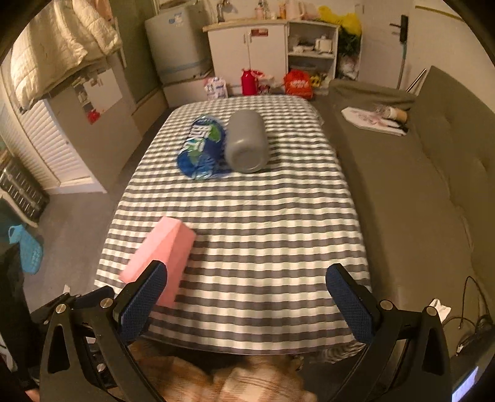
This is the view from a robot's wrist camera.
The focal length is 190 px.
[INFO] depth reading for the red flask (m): 1.290
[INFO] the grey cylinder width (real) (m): 0.064
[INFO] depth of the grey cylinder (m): 0.266
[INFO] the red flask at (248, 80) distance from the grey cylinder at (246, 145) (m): 1.388
